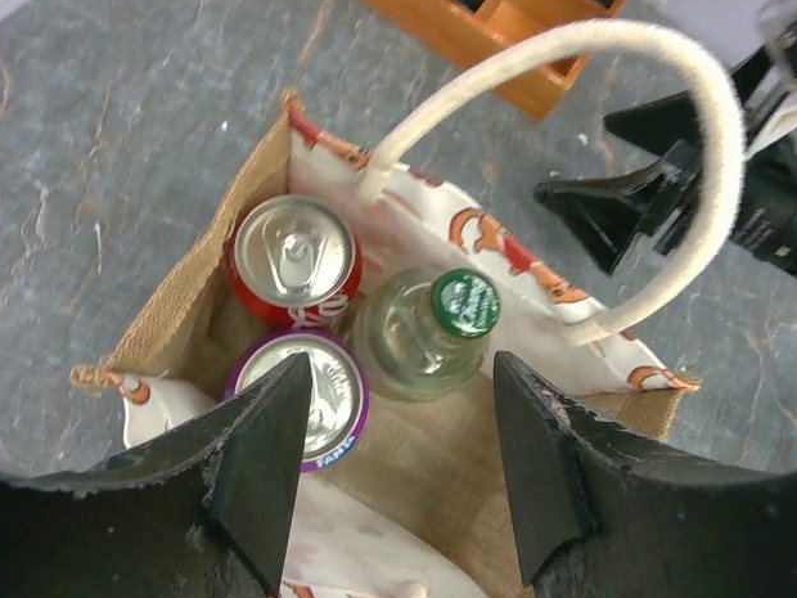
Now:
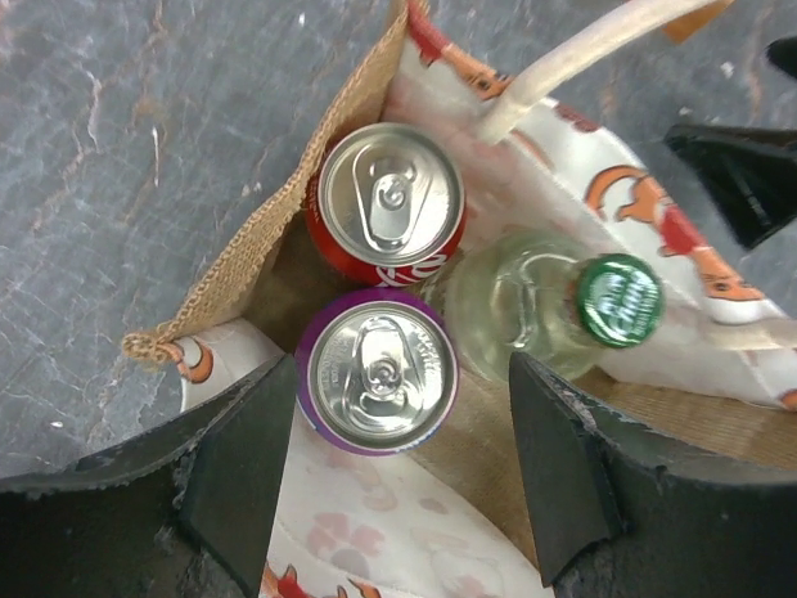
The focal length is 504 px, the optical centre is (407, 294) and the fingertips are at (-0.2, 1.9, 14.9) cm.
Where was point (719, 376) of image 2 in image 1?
[588, 374]
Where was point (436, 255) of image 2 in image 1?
[338, 294]
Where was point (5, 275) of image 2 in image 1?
out of view
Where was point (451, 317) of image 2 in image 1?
[357, 346]
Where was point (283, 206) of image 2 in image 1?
[201, 258]
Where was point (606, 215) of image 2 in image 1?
[467, 249]
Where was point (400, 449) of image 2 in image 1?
[319, 460]
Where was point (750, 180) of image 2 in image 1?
[596, 218]
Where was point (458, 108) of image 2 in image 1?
[342, 179]
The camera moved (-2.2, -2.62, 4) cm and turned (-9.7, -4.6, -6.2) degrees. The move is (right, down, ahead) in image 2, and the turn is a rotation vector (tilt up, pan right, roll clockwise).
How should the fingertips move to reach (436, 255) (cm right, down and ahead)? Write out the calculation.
Match in image 1: (338, 294)
Lens distortion: small
Without the rotation = (338, 294) rotated by (9.7, 4.6, 6.2) degrees = (383, 203)
Disparity in x = 383 - 436 = -53 px
Pixels from centre = 383 - 407 = -24 px
Depth = (focal length * move right - pixels from centre * move ahead) / disparity = (504 * (-2.2) - (-24) * 4) / (-53) = (-1108.8 - (-96)) / (-53) = -1012.8 / (-53) = 19.1 cm
Right of the camera = (x - centre x) * depth / focal length = (436 - 407) * 19.1 / 504 = 1.1 cm
Down from the camera = (y - centre y) * depth / focal length = (255 - 294) * 19.1 / 504 = -1.5 cm
Offset = (right, down, depth) - fingertips = (1.1, -1.5, 19.1) - (-0.2, 1.9, 14.9) = (1.3, -3.4, 4.2) cm
Between the fingers? no
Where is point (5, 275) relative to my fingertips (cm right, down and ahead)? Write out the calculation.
Match in image 1: out of view, so can't triangulate
Depth: about 26.6 cm
Right of the camera: about -21.6 cm
Down from the camera: about -1.0 cm
Offset = (right, down, depth) - fingertips = (-21.6, -1.0, 26.6) - (-0.2, 1.9, 14.9) = (-21.4, -2.9, 11.7) cm
Between the fingers? no
